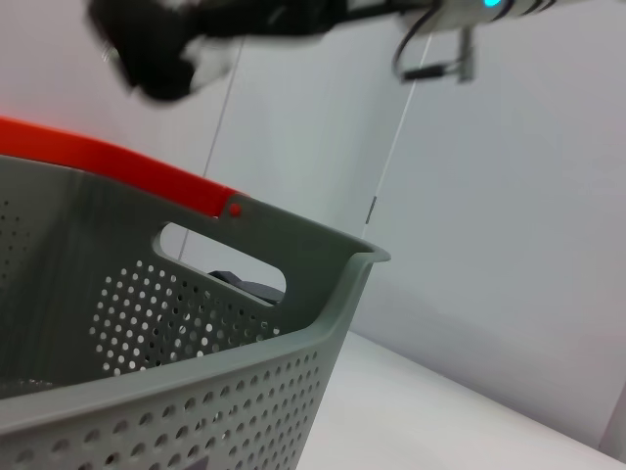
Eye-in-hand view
Need depth of the spot at pixel (259, 364) from the camera. Answer in centimetres.
I'd estimate 21.6 centimeters.

Tell me the distance between the camera and the spot at pixel (453, 383). Answer in centimetres.
The depth is 79.2 centimeters.

Which of the spot at pixel (412, 323) and the spot at pixel (320, 151) is the camera farther from?
The more distant is the spot at pixel (412, 323).

